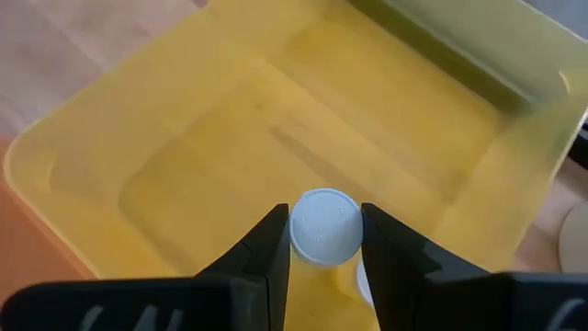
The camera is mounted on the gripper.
The camera sees the yellow bin located at (109, 119) at a depth of 7.6 inches.
Comparing the white-capped bottle located at (323, 225) with pixel (471, 137), the nearer to the camera is the white-capped bottle located at (323, 225).
From where the picture was taken, pixel (417, 42) is about 9.5 inches away.
